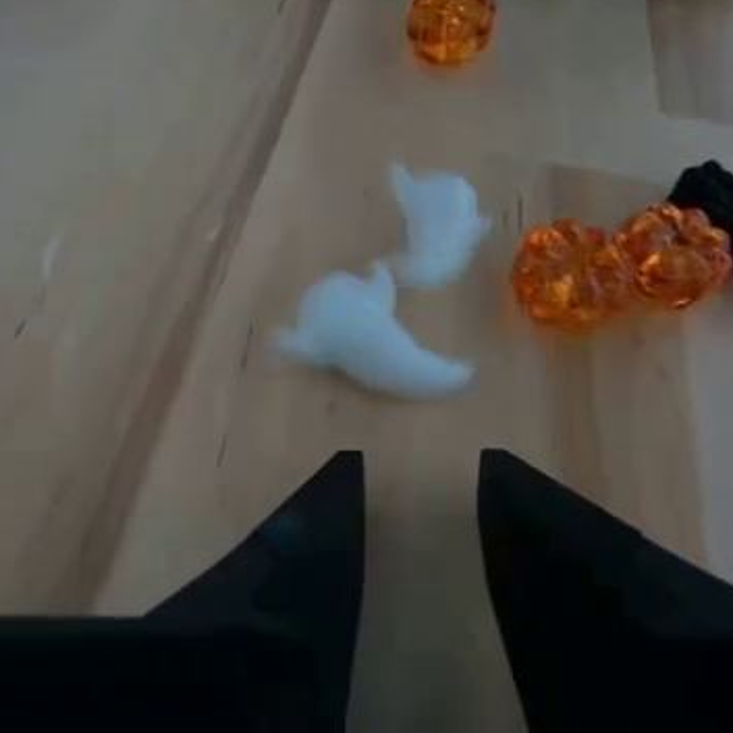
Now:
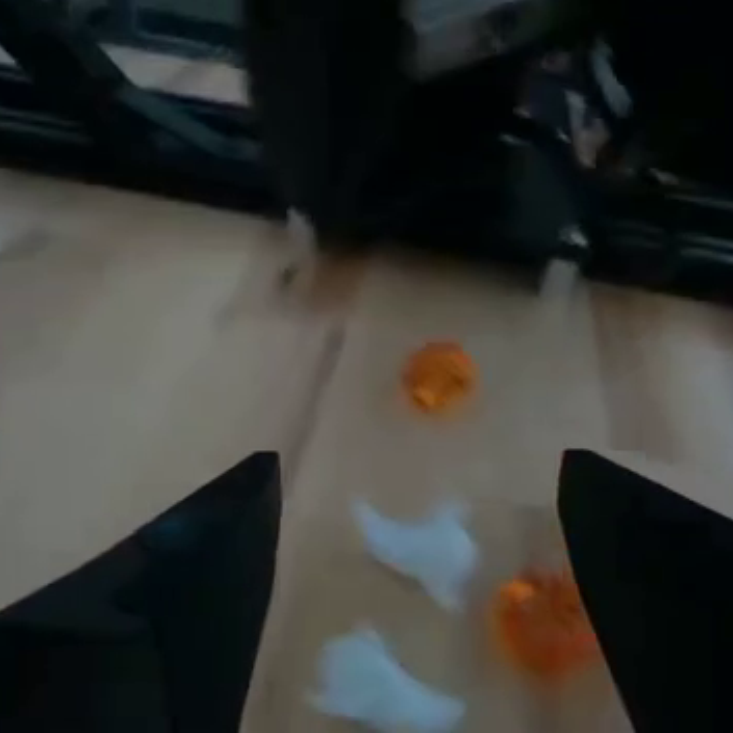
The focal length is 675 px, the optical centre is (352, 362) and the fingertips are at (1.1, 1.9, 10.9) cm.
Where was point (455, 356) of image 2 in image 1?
[472, 1]
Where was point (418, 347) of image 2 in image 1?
out of view
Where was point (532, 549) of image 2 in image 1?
[557, 212]
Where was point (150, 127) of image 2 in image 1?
out of view
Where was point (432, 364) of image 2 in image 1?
[444, 9]
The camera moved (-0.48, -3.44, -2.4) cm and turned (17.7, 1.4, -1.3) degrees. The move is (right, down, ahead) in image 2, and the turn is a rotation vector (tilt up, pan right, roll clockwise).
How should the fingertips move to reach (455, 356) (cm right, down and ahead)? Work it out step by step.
In image 1: (472, 1)
Lens distortion: small
Without the rotation = (472, 1) rotated by (-17.7, -1.4, 1.3) degrees = (449, 241)
Shift in y = 241 - 356 = -115 px
Pixels from centre = 241 - 362 = -121 px
Depth = (focal length * move down - pixels from centre * move ahead) / shift = (675 * (-3.44) - (-121) * (-2.4)) / (-115) = (-2322 - 290.4) / (-115) = -2612.4 / (-115) = 22.7 cm
Right of the camera = (x - centre x) * depth / focal length = (455 - 352) * 22.7 / 675 = 3.5 cm
Down from the camera = (y - centre y) * depth / focal length = (356 - 362) * 22.7 / 675 = -0.2 cm
From the fingertips = (right, down, depth) - fingertips = (3.5, -0.2, 22.7) - (1.1, 1.9, 10.9) = (2.4, -2.1, 11.8) cm
If I closed now, would that point be between the fingertips? no
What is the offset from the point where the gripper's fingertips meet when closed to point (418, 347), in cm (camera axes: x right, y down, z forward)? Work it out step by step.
In image 1: out of view, so can't triangulate
Estimated depth ≈ 22.2 cm
Right of the camera = (x - centre x) * depth / focal length = (418 - 352) * 22.2 / 675 = 2.2 cm
Down from the camera = (y - centre y) * depth / focal length = (347 - 362) * 22.2 / 675 = -0.5 cm
From the fingertips = (right, down, depth) - fingertips = (2.2, -0.5, 22.2) - (1.1, 1.9, 10.9) = (1.1, -2.4, 11.3) cm
If I closed now, would that point be between the fingertips? no
